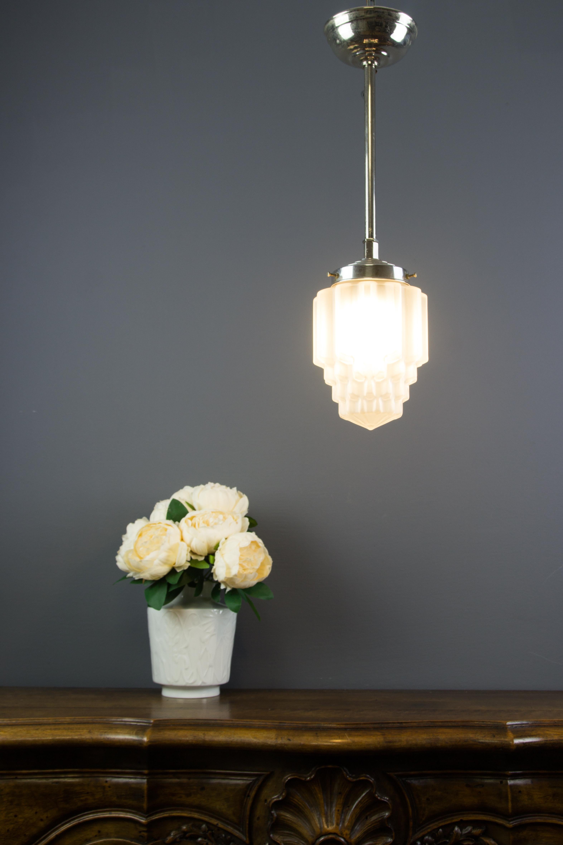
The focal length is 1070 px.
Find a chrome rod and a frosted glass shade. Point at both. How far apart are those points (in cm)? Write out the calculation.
Chrome rod: at (369, 158), depth ≈ 127.4 cm
Frosted glass shade: at (370, 346), depth ≈ 125.9 cm
Offset in the image plane ≈ 22.4 cm
Depth offset = 127.4 - 125.9 = 1.5 cm
Total distance = √(offset in the image plane² + depth offset²) = √(22.4² + 1.5²) = 22.5 cm
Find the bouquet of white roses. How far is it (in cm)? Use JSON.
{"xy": [197, 548], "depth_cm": 152.4}
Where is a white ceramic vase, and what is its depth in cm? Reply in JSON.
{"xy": [192, 645], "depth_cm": 153.1}
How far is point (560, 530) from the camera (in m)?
1.671
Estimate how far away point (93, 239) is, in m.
1.755
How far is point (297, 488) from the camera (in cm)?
169.2
